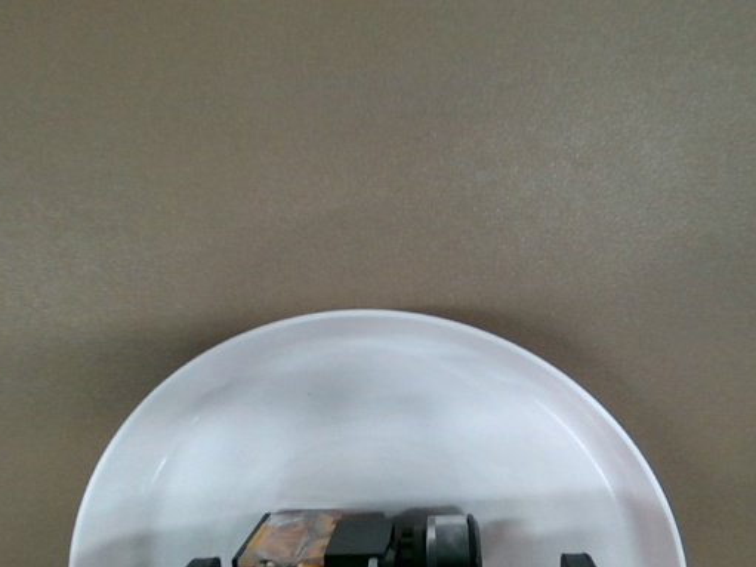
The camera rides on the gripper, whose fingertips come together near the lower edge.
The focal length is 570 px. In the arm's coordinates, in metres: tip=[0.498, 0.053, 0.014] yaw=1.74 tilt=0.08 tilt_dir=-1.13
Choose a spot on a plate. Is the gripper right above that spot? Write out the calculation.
Plate: at (369, 410)
Where the gripper would land: (391, 566)
Error right in the picture ≈ -0.008 m
Error up in the picture ≈ 0.042 m
Picture right, in the arm's axes = (cos(yaw), sin(yaw)) = (cos(1.74), sin(1.74)) = (-0.168, 0.986)
Picture up, in the arm's axes = (-sin(yaw), cos(yaw)) = (-0.986, -0.168)
Move = error right · picture right + error up · picture up = -0.008 · (-0.168, 0.986) + 0.042 · (-0.986, -0.168) = (-0.040, -0.015) m
Target = tip + move = (0.498, 0.053) + (-0.040, -0.015) = (0.458, 0.038) m
Distance to move = √((-0.040)² + (-0.015)²) = 0.043 m
Lined up (within 0.02 m)? 0.043 ≥ 0.02, so no
